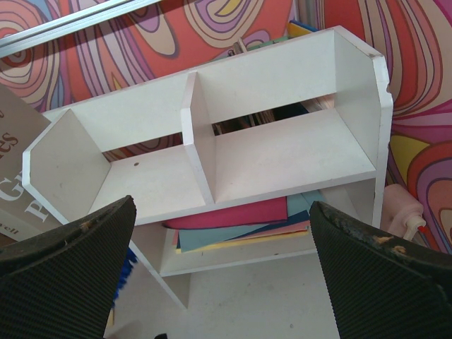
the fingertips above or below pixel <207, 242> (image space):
above
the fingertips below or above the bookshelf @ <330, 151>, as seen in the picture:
below
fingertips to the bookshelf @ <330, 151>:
239mm
